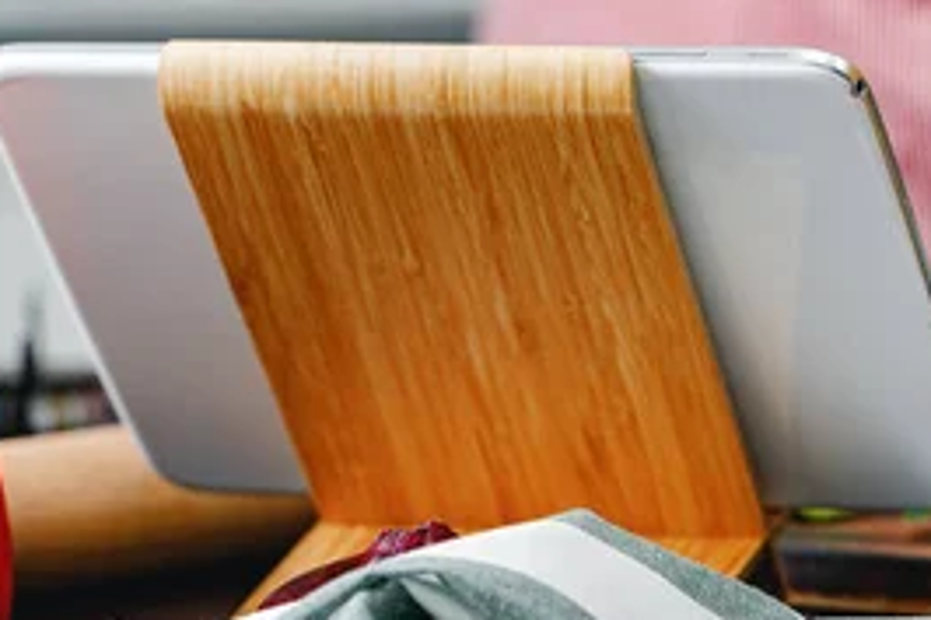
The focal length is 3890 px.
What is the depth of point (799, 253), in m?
1.021
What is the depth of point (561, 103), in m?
1.005
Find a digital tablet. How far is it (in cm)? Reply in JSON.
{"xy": [733, 222], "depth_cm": 102.1}
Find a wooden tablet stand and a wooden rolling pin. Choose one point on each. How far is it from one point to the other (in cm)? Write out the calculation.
Wooden tablet stand: pixel (460, 288), depth ≈ 105.1 cm
Wooden rolling pin: pixel (127, 513), depth ≈ 112.3 cm
Offset in the image plane ≈ 12.4 cm
Depth offset = 112.3 - 105.1 = 7.2 cm
Straight-line distance = √(offset in the image plane² + depth offset²) = √(12.4² + 7.2²) = 14.3 cm
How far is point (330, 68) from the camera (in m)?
1.024
